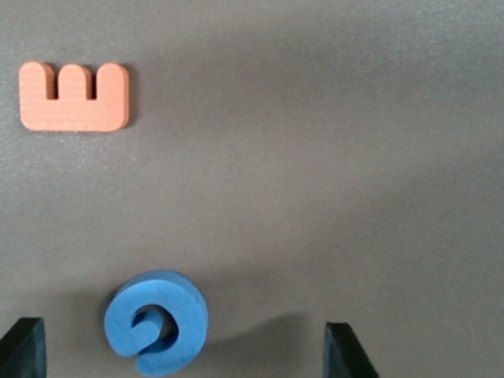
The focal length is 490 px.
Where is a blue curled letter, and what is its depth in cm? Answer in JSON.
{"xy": [134, 319], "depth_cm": 15.8}
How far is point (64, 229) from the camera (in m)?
0.158
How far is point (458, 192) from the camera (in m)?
0.156
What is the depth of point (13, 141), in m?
0.155
